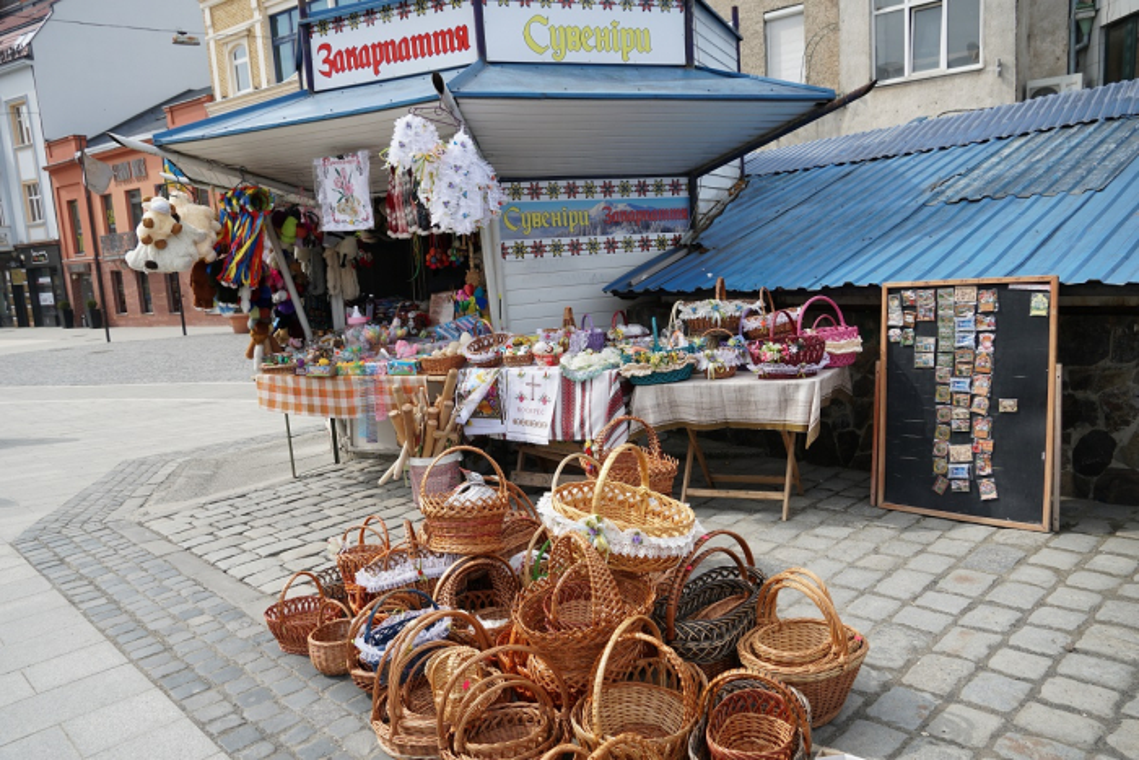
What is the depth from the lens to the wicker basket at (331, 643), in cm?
399.0
